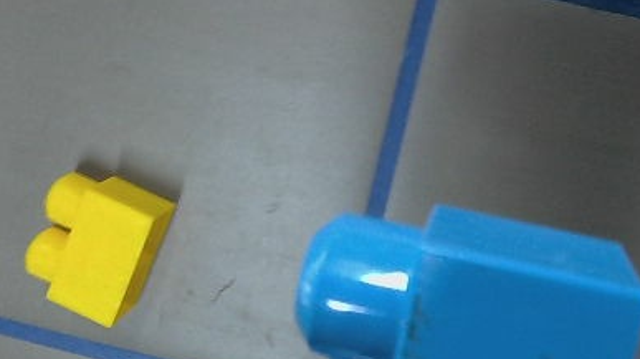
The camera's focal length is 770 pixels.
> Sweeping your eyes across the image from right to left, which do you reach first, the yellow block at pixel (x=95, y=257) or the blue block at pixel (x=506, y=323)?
the blue block
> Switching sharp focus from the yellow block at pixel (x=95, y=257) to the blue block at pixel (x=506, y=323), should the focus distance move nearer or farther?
nearer
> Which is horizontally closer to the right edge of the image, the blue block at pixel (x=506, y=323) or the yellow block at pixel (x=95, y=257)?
the blue block
